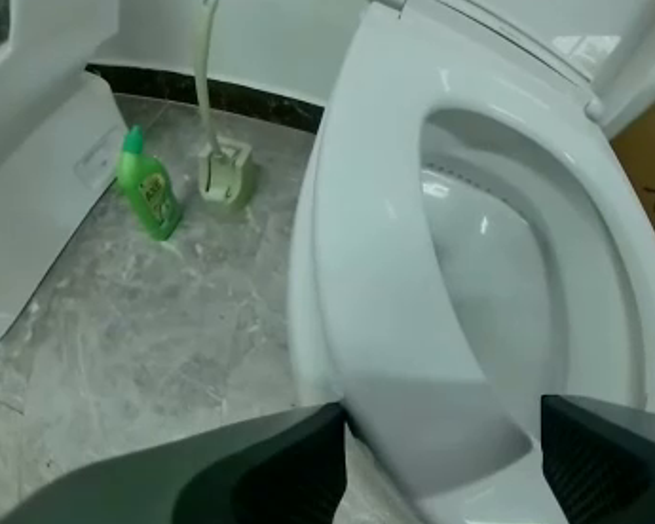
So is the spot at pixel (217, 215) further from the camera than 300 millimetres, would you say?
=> yes
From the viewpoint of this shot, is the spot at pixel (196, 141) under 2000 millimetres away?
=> yes
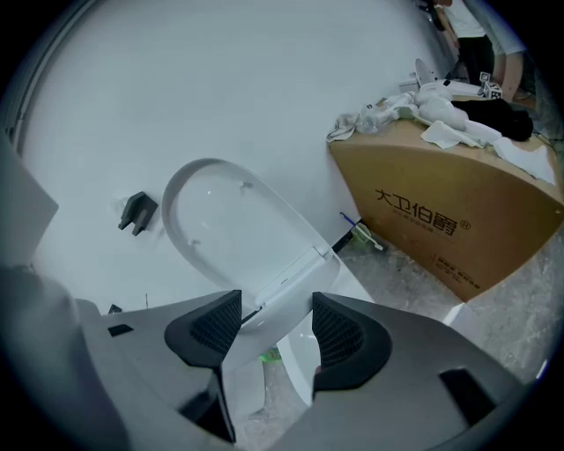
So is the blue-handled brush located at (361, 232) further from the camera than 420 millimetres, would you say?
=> yes
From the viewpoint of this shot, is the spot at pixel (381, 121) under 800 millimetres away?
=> yes
